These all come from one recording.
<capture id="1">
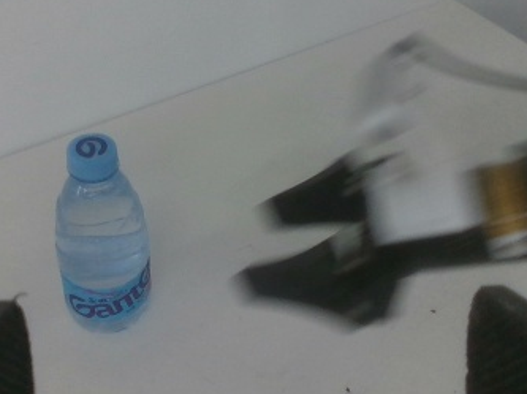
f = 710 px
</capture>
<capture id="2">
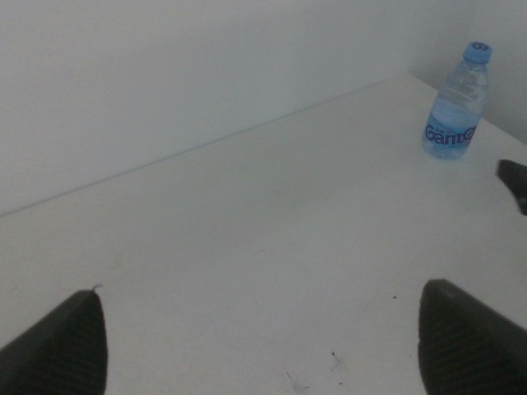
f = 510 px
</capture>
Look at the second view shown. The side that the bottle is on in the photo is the right.
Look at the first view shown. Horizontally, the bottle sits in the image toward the left.
